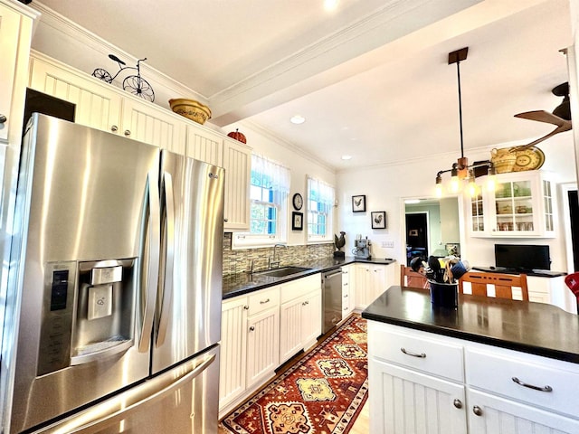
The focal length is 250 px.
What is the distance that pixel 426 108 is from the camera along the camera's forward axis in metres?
2.67

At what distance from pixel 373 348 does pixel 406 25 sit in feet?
6.15

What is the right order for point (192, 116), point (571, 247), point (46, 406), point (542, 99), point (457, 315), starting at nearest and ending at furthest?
1. point (46, 406)
2. point (457, 315)
3. point (192, 116)
4. point (542, 99)
5. point (571, 247)

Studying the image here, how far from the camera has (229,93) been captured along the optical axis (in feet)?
7.51

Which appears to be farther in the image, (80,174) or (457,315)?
(457,315)

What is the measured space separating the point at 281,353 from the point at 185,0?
2.80 m

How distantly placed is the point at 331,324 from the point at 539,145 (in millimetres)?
3936

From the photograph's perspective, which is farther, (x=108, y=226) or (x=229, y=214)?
(x=229, y=214)

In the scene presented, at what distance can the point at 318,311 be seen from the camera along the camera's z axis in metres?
3.07

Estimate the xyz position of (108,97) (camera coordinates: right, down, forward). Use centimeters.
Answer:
(-106, -70, 145)

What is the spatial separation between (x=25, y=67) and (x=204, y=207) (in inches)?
34.6

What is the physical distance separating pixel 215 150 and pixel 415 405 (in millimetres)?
2181

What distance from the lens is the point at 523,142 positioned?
3.60m

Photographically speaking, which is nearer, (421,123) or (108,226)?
(108,226)

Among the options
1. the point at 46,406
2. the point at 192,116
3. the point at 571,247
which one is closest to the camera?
the point at 46,406

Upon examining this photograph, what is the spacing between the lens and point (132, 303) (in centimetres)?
108

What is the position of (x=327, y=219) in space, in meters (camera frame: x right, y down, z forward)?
(0.74, 0.04, 4.86)

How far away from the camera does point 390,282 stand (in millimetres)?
4176

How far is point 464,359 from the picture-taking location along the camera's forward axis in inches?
45.7

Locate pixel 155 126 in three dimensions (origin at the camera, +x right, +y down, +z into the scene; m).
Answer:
(-0.92, -0.62, 1.69)

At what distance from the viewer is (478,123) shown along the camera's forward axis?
120 inches

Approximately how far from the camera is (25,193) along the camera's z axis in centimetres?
85

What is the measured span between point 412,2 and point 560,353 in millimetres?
1834
